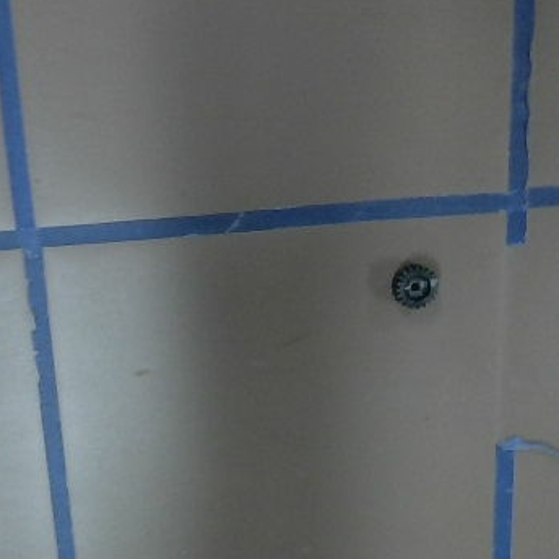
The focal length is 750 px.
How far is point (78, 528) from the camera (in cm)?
41.6
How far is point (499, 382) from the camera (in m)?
0.392
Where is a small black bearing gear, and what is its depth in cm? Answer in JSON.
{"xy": [413, 285], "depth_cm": 37.5}
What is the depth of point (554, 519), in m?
0.411
